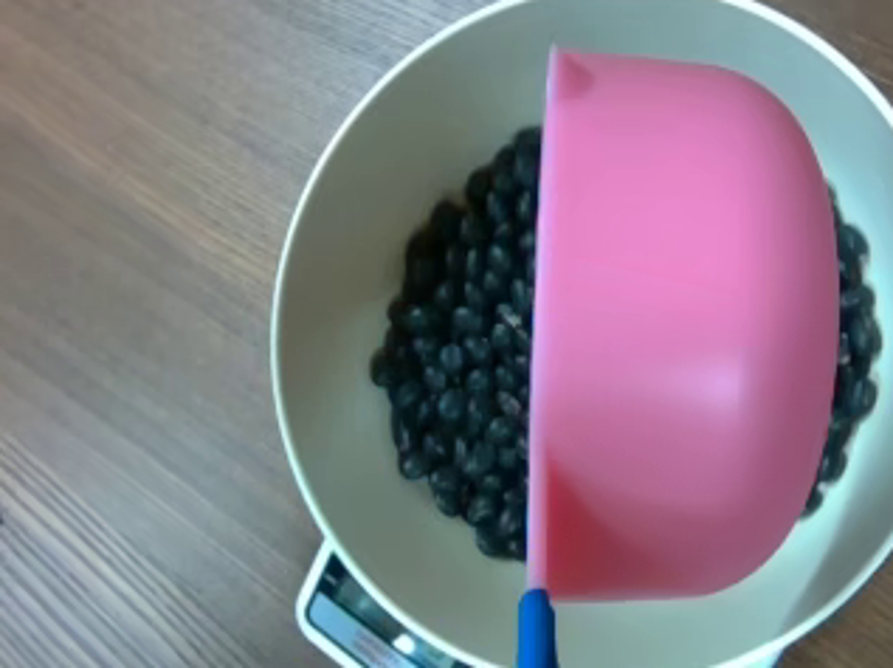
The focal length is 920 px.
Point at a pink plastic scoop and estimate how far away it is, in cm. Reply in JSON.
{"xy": [685, 319], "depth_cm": 10.4}
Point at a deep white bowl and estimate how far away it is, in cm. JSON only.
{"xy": [319, 263], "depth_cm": 24.9}
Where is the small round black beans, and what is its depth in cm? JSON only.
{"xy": [446, 379], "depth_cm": 26.9}
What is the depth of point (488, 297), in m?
0.271
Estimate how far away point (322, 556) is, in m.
0.334
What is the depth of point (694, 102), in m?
0.115
